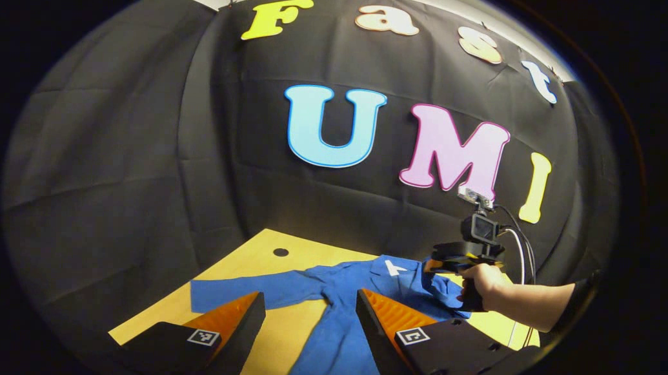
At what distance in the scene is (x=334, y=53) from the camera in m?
0.575

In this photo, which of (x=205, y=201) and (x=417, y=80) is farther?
(x=205, y=201)

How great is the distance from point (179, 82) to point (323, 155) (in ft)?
2.206

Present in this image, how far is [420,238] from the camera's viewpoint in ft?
2.161

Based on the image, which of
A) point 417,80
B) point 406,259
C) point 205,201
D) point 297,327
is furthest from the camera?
point 205,201

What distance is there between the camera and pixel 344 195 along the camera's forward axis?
683 mm

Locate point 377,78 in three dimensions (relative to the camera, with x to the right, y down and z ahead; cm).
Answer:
(15.2, -40.2, 57.3)

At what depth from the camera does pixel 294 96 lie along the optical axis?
63.3cm

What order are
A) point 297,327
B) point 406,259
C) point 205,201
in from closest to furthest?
point 297,327 → point 406,259 → point 205,201

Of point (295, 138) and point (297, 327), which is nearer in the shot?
point (297, 327)

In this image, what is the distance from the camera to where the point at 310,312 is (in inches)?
14.52

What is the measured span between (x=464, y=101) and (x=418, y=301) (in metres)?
0.695

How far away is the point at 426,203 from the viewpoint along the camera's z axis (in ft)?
2.060

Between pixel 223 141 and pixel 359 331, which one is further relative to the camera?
pixel 223 141

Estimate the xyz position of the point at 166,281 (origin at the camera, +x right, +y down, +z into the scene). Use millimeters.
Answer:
(-702, 446, 572)

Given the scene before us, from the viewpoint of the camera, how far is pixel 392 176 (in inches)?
25.01

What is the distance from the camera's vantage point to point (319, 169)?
0.679m

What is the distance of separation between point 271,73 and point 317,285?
2.644 feet

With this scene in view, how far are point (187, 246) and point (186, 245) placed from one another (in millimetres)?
10

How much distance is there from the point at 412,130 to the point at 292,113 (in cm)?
39.2

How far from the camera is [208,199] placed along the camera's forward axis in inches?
29.42

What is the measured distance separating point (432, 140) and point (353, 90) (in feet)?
0.991

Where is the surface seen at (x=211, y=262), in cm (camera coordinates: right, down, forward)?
(-57.2, 39.6, 78.6)
